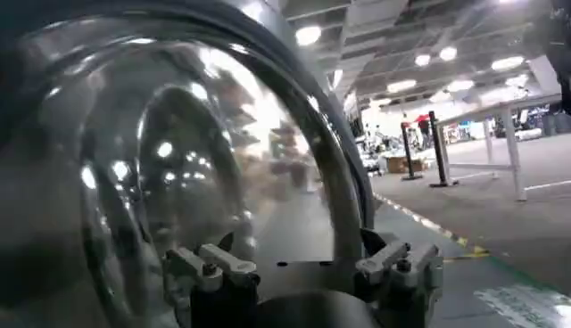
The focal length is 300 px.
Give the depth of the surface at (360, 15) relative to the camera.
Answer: 229.0 in.
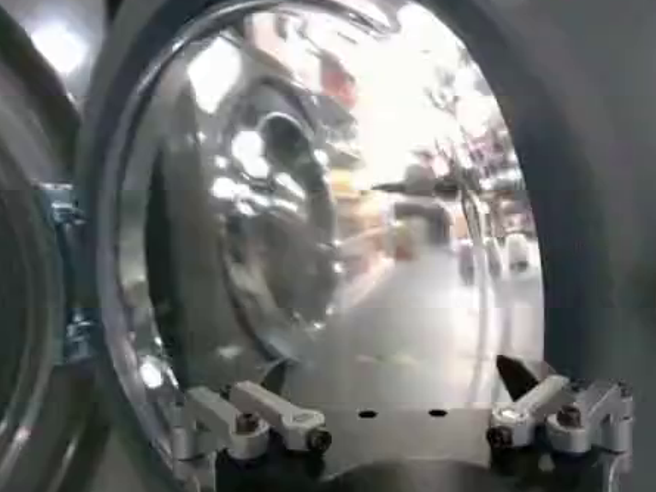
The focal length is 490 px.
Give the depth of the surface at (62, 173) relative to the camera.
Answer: 19.3 in.
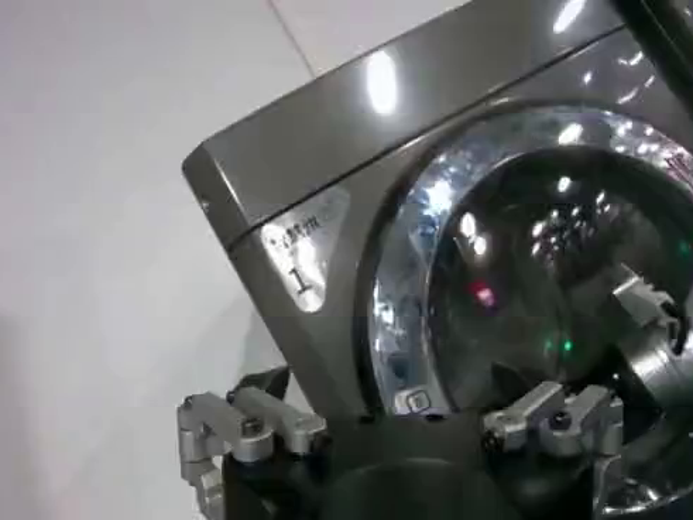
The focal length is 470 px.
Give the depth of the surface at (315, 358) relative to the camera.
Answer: 22.1 in.
